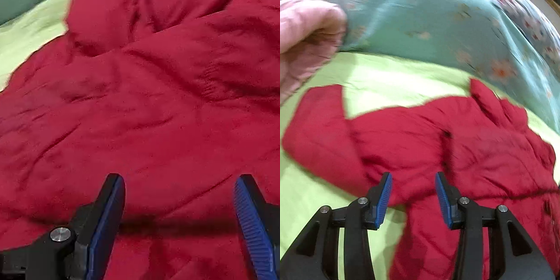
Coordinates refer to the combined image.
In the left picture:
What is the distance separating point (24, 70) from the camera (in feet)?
1.25

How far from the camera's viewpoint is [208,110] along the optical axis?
0.20 m

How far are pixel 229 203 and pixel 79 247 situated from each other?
9.2cm

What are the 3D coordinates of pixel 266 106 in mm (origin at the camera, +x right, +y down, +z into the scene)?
(87, -22, 177)

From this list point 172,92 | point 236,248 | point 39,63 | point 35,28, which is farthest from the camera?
point 35,28

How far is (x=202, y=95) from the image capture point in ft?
0.67

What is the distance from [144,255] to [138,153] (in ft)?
0.22

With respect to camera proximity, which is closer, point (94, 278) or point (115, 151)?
point (94, 278)

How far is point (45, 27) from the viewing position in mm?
468

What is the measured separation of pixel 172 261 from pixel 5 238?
6.34 inches

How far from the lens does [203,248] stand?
0.15 metres

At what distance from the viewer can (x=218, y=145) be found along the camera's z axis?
16.5 centimetres

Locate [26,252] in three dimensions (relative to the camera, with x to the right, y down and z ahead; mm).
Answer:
(-36, 36, 77)

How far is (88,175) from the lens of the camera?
184mm

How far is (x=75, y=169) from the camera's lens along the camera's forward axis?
0.19 m

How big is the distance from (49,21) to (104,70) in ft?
1.00

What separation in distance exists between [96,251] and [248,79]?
0.16 metres

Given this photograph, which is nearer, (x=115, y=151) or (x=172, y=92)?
(x=115, y=151)

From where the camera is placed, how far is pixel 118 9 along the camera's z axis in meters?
0.32

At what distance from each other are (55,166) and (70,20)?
0.24m

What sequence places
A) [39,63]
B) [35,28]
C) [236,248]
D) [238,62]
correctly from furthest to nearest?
[35,28]
[39,63]
[238,62]
[236,248]

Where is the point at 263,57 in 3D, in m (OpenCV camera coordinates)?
(0.085, -0.057, 0.173)
